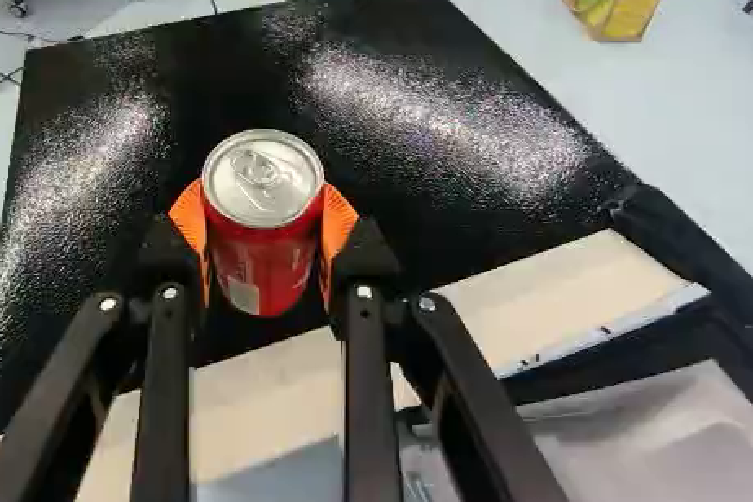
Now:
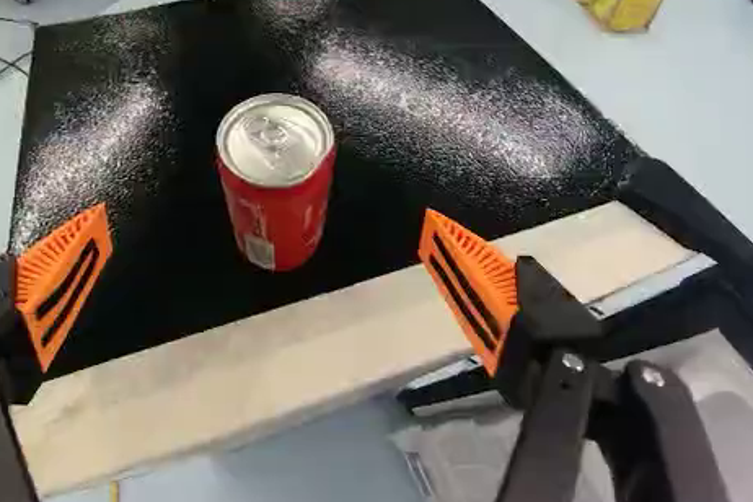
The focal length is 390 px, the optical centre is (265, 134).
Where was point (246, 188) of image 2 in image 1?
[232, 228]
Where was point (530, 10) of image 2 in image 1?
[524, 20]
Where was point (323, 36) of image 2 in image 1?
[315, 58]
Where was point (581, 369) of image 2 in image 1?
on the gripper
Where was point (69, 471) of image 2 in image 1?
out of view
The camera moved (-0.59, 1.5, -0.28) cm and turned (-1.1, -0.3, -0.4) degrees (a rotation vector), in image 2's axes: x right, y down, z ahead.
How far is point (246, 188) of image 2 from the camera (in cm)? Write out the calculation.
Match in image 1: (232, 228)
Lens distortion: small
Without the rotation = (232, 228) rotated by (1.1, 0.3, 0.4) degrees = (234, 220)
Parallax in y = 220 − 188 = 32 px
Pixels from centre = 220 − 134 = 86 px
Depth = (focal length × move down − pixels from centre × move ahead) ÷ parallax = (390 × 1.5 − 86 × (-0.28)) ÷ 32 = (585 − (-24.08)) ÷ 32 = 609.08 ÷ 32 = 19.0 cm
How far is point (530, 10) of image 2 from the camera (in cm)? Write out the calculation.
Match in image 1: (524, 20)
Lens distortion: small
Without the rotation = (524, 20) rotated by (1.1, 0.3, 0.4) degrees = (529, 13)
Parallax in y = 13 − 10 = 3 px, too small to triangulate
Depth ≈ 177.1 cm
